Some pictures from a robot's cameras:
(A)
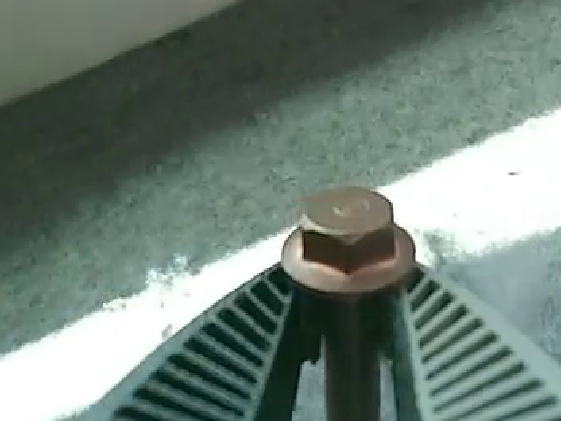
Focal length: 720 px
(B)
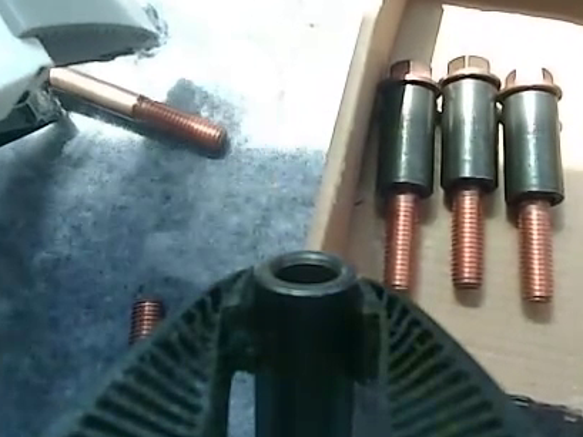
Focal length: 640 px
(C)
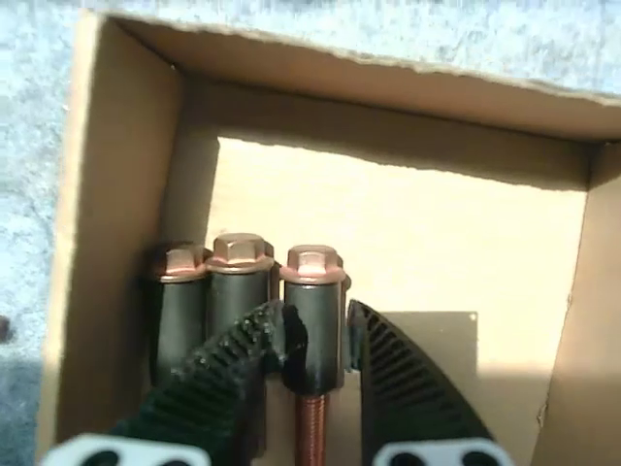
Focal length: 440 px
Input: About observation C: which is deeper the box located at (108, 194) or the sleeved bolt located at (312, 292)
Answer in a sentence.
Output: The sleeved bolt is deeper.
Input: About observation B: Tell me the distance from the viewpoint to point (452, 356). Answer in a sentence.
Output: Point (452, 356) sits about 0.101 metres away.
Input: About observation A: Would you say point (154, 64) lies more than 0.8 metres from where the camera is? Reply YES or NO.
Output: NO
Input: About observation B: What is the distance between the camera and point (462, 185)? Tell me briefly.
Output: Somewhere near 0.198 metres.
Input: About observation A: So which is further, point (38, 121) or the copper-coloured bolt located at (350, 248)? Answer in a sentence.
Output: Point (38, 121) is farther.
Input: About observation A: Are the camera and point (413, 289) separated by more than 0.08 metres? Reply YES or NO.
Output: YES
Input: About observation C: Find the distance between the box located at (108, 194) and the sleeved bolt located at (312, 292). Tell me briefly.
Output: Close to 0.060 metres.
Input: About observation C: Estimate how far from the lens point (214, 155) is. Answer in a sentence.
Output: I'd say 0.144 metres.
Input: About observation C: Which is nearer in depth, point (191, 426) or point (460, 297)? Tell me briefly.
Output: Closer: point (191, 426)
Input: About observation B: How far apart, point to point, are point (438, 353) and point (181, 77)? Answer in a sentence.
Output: My estimate is 0.162 metres.
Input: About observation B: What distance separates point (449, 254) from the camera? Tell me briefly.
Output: Depth: 0.203 metres.
